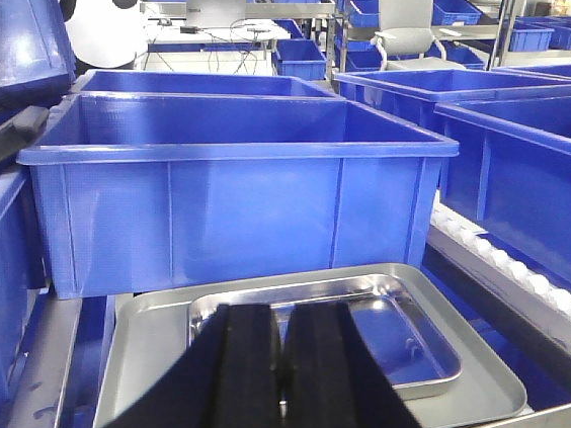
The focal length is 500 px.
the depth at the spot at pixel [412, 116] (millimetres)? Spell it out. eight hundred ninety-seven millimetres
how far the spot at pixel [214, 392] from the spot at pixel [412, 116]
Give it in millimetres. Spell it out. eight hundred seventy millimetres
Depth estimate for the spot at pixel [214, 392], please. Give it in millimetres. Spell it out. eighty-six millimetres
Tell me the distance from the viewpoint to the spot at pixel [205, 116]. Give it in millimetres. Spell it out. eight hundred eighteen millimetres
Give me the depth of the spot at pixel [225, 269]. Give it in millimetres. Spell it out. five hundred seventy-nine millimetres
